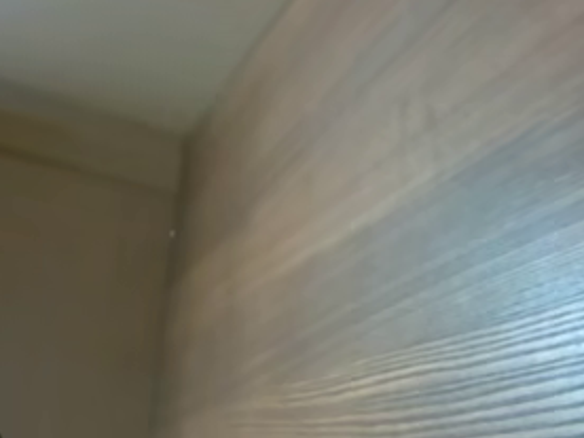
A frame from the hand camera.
Which has the larger distance to the camera, the surface at (166, 159) or the surface at (502, 193)?
Answer: The surface at (166, 159)
Which has the larger distance to the camera, the surface at (337, 191) or the surface at (111, 9)?
Answer: The surface at (111, 9)
Which has the larger distance to the camera, the surface at (453, 320) or the surface at (407, 142)?
Answer: The surface at (407, 142)
How far into the scene is the surface at (523, 352), counting from the camera? Round it. Don't use digits.
Answer: Forty-one centimetres
Compute the norm of the vector from the surface at (453, 320) to the surface at (502, 193). Round it. Don't use digits.
Answer: Nine centimetres
